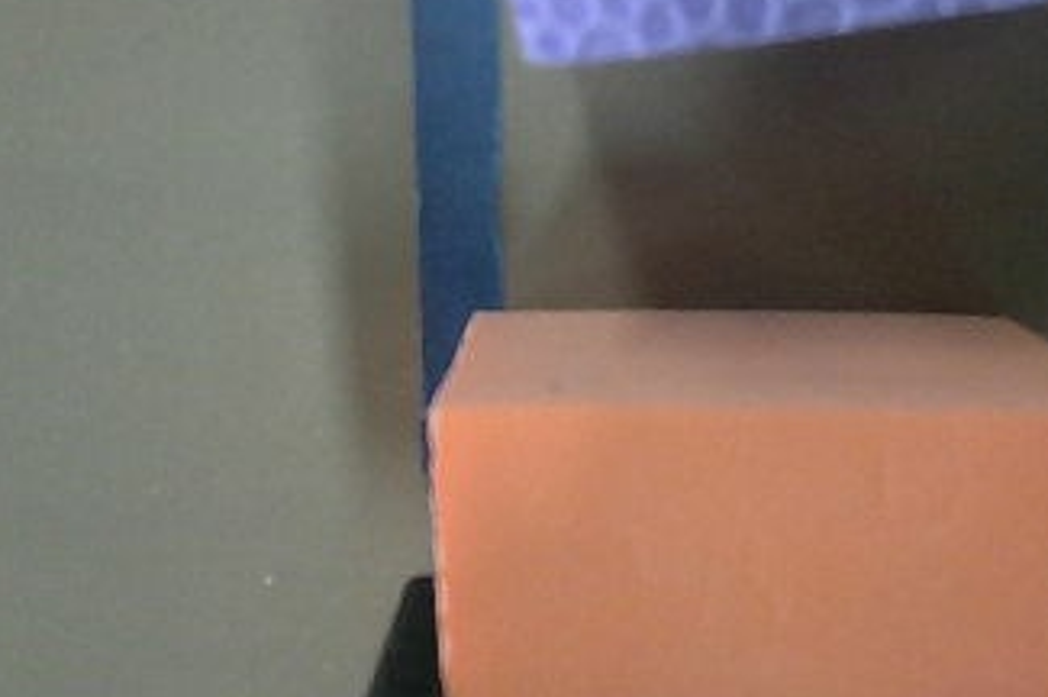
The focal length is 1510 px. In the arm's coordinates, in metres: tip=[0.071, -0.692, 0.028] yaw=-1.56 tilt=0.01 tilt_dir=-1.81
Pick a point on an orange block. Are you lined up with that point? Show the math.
Orange block: pixel (801, 585)
Spot straight below the gripper: (767, 648)
Error right in the picture ≈ 0.000 m
Error up in the picture ≈ 0.020 m
Picture right, in the arm's axes = (cos(yaw), sin(yaw)) = (cos(-1.56), sin(-1.56)) = (0.011, -1.000)
Picture up, in the arm's axes = (-sin(yaw), cos(yaw)) = (1.000, 0.011)
Move = error right · picture right + error up · picture up = 0.000 · (0.011, -1.000) + 0.020 · (1.000, 0.011) = (0.020, 0.000) m
New position = tip + move = (0.071, -0.692) + (0.020, 0.000) = (0.091, -0.692) m
Distance to move = √(0.020² + 0.000²) = 0.02000 m
Lined up (within 0.02 m)? 0.02000 ≥ 0.02, so no
